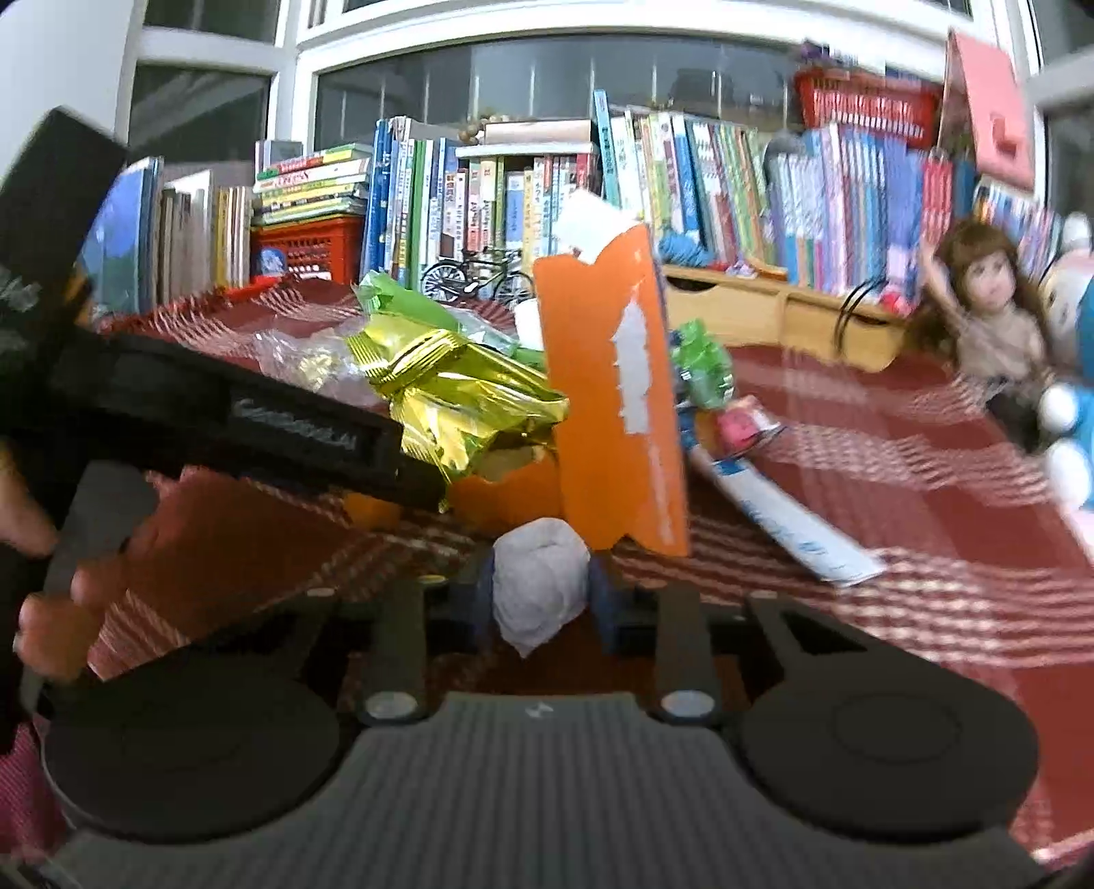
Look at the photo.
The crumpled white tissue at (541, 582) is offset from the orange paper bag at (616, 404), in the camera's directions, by 30 millimeters to the left, 47 millimeters down and 84 millimeters back.
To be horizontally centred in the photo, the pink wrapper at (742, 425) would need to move left.
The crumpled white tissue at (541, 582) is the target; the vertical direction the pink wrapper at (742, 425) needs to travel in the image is down.
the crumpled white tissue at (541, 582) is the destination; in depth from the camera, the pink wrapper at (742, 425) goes closer
